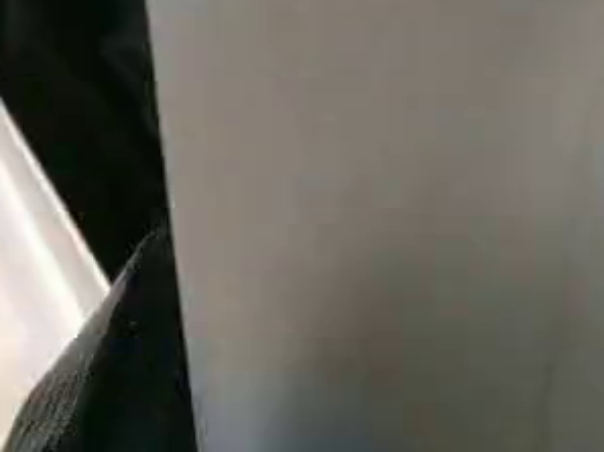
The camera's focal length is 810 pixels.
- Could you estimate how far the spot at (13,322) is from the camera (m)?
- Roughly 0.207 m
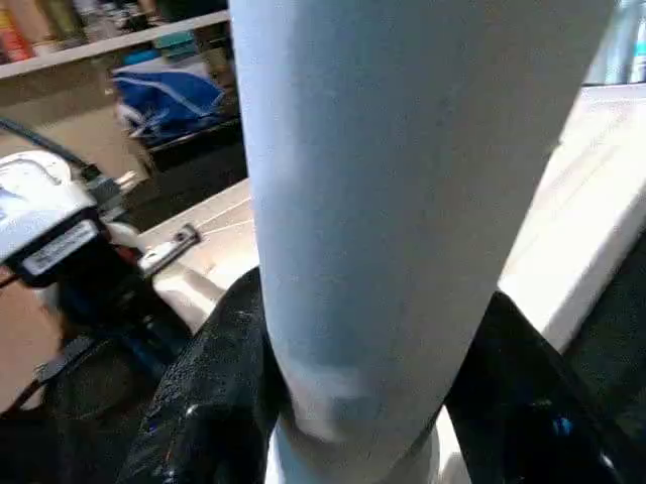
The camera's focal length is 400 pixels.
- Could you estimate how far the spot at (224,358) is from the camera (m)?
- Roughly 0.063 m
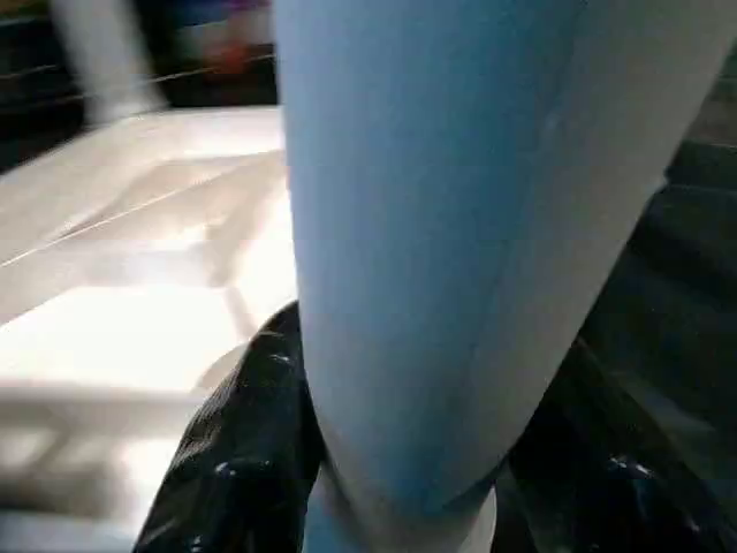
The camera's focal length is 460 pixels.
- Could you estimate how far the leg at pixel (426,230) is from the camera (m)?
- Roughly 0.047 m
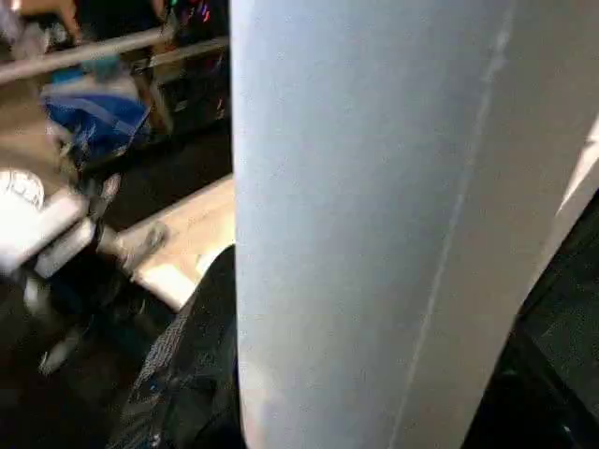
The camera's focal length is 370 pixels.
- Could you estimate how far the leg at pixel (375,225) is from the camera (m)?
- Roughly 0.048 m
